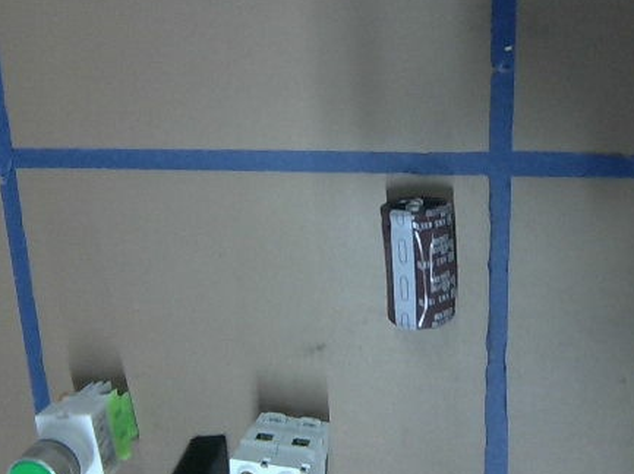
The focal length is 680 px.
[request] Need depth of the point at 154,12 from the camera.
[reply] 31.0 cm.
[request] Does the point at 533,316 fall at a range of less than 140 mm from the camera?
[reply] No.
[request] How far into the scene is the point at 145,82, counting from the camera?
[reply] 32.1 cm.
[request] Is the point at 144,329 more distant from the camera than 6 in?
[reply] Yes.
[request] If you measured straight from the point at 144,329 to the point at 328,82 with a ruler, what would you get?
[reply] 16.1 cm.
